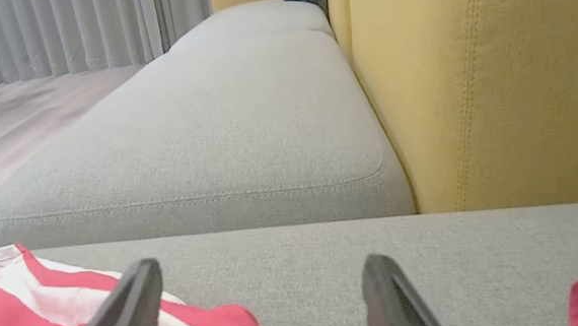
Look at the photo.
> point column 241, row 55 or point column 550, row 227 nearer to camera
point column 550, row 227
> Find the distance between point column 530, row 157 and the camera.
about 486 mm
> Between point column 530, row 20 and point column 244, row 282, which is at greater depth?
point column 530, row 20
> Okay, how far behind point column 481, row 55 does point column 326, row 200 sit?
about 102 mm
